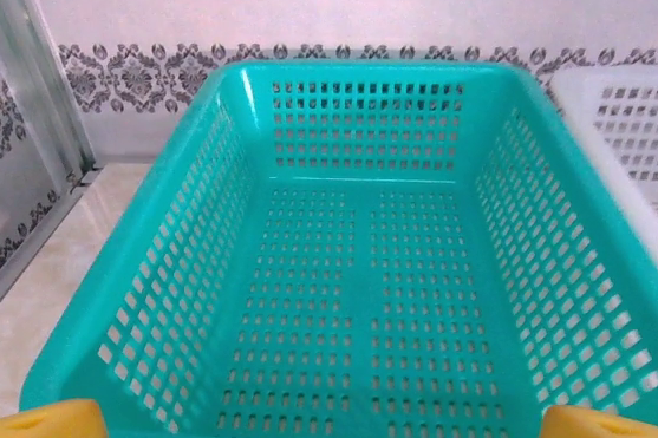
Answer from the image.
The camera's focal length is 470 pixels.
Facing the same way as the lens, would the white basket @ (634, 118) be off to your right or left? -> right
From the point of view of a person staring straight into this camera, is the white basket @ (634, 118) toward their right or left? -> left
